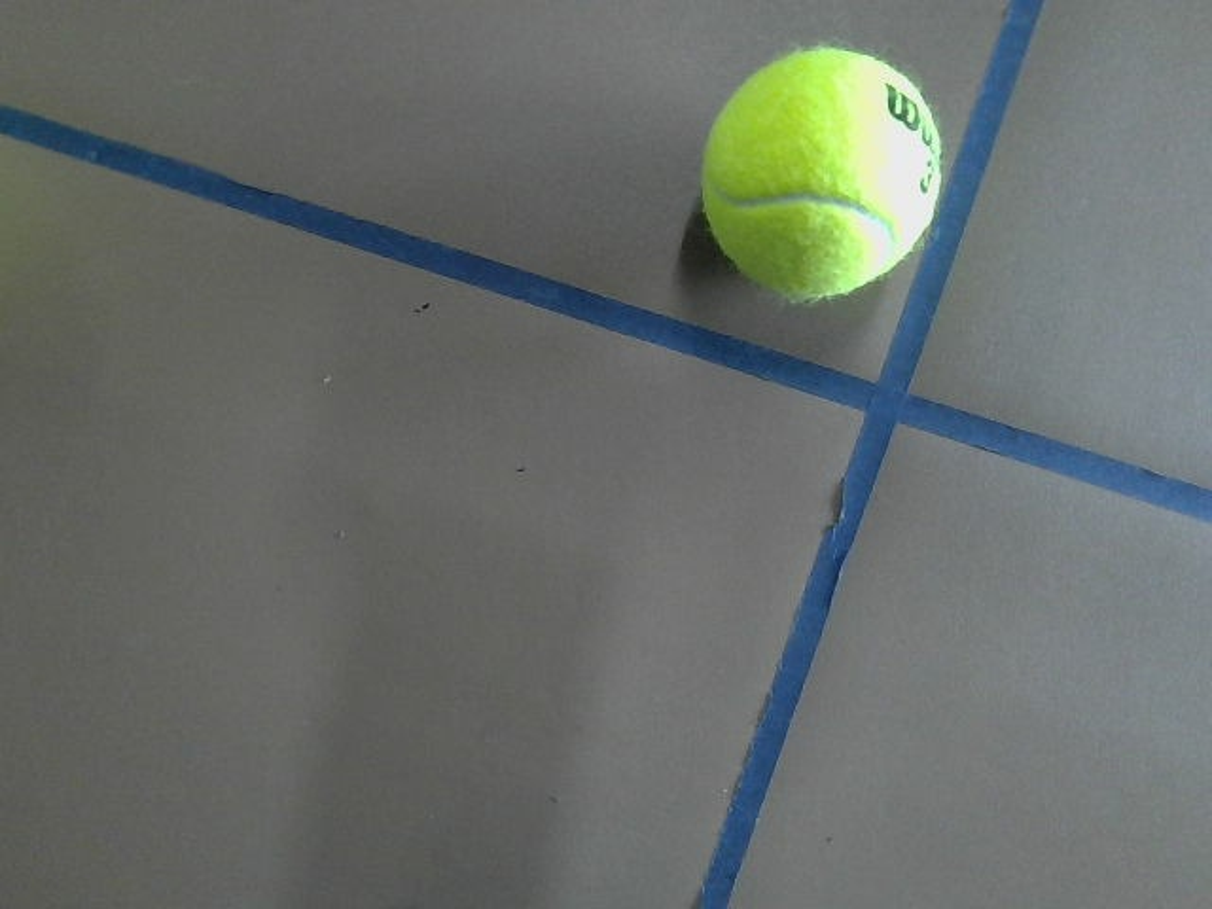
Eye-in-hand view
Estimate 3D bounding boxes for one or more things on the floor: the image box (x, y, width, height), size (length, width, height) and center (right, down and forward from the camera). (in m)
1. yellow tennis ball: [703, 47, 238, 256], [0.063, 0.062, 0.064], [0.060, -0.078, 0.260] m

